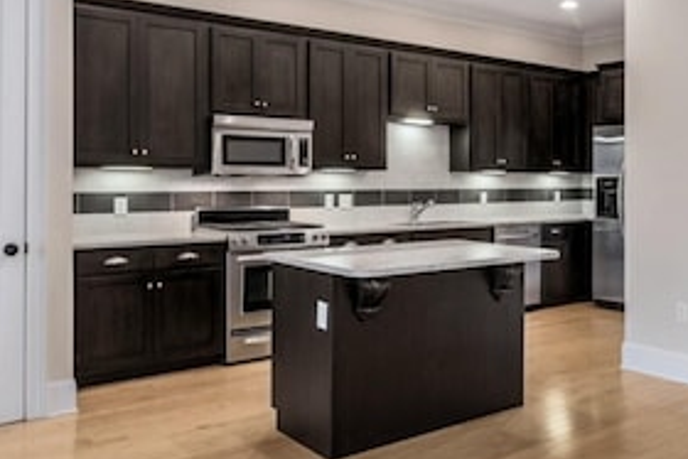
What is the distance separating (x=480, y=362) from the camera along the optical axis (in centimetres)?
402

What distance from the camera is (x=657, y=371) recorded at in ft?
15.3

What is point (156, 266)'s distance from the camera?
17.2 feet

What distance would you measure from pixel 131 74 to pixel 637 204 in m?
3.53

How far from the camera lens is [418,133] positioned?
7.12 metres

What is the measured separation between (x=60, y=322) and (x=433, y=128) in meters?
3.88

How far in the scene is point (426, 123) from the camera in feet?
23.2

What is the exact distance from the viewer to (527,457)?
3440 millimetres

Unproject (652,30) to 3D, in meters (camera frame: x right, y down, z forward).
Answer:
(2.04, -1.32, 4.64)

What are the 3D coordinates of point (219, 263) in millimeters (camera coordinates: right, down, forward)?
(-810, 225, 5478)

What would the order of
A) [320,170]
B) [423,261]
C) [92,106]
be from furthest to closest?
[320,170]
[92,106]
[423,261]

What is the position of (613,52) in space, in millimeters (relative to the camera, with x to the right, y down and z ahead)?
(2930, -1930, 7712)

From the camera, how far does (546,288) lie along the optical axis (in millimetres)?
7191

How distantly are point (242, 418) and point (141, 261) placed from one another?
4.68ft

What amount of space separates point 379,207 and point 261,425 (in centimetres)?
312

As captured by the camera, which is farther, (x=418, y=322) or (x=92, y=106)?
(x=92, y=106)

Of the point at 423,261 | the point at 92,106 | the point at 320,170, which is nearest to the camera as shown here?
the point at 423,261

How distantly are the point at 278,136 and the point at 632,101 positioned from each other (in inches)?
105

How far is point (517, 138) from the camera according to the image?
7.33 meters

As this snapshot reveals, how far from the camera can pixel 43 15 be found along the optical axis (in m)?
4.35

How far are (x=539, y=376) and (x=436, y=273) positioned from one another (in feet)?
4.80

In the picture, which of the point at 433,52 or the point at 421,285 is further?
the point at 433,52
